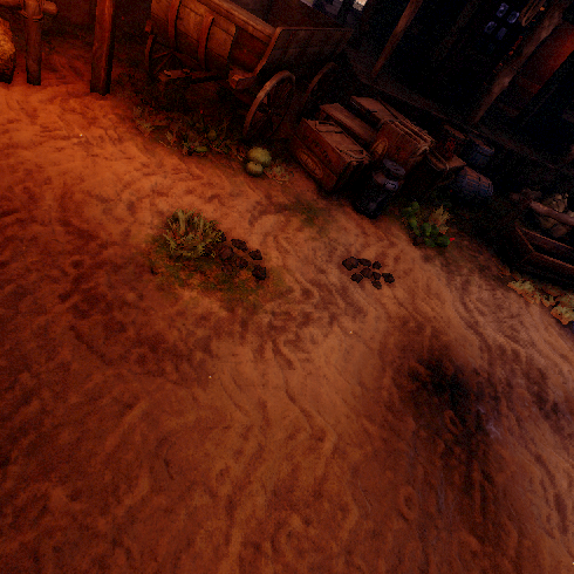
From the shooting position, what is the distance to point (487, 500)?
3.23 m

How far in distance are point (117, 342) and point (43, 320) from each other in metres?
0.52

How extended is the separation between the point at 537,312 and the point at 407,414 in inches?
136

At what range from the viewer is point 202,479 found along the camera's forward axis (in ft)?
7.96

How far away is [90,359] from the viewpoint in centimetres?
258

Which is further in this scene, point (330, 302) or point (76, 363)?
point (330, 302)

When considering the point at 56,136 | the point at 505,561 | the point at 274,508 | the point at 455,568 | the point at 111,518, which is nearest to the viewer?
the point at 111,518

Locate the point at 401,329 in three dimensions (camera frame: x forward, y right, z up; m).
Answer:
(4.14, 1.22, -0.44)

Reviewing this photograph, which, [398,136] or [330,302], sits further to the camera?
[398,136]

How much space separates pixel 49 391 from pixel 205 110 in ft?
14.9

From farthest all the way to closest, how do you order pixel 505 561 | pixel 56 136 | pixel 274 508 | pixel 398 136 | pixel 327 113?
1. pixel 327 113
2. pixel 398 136
3. pixel 56 136
4. pixel 505 561
5. pixel 274 508

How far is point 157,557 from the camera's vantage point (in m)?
2.11

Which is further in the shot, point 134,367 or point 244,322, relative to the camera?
point 244,322

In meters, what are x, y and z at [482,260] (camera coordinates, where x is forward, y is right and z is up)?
(6.00, 3.05, 0.44)

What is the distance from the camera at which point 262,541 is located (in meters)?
2.37

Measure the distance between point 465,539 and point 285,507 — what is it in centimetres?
141

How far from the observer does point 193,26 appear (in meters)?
3.94

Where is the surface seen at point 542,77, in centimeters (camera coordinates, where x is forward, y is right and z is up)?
(1126, 780, 642)

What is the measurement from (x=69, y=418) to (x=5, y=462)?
1.16ft

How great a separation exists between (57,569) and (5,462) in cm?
61

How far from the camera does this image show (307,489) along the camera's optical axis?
8.73 feet

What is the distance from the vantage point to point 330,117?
5.82 meters

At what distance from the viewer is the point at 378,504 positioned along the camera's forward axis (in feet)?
9.27
